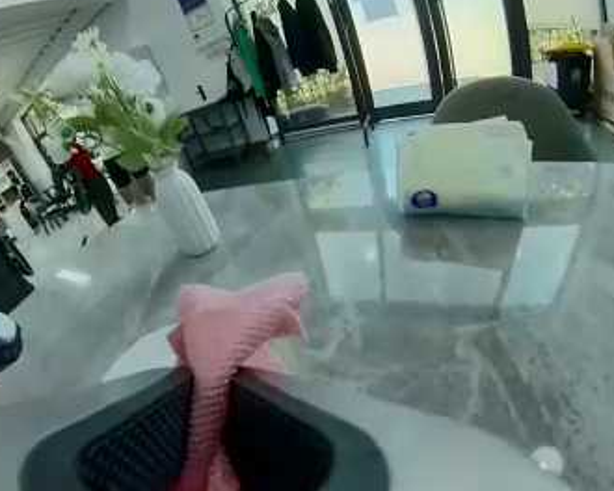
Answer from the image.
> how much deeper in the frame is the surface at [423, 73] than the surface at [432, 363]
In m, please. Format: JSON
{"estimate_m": 2.28}
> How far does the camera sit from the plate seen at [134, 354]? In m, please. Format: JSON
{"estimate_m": 0.22}
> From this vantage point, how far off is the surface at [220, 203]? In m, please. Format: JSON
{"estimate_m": 0.48}
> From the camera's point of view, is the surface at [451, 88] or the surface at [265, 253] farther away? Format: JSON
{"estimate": "surface at [451, 88]"}
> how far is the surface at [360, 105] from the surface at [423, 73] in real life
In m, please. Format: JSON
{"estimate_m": 0.69}
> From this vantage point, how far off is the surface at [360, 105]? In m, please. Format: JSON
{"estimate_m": 2.63}
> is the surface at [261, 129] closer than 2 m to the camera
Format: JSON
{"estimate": false}
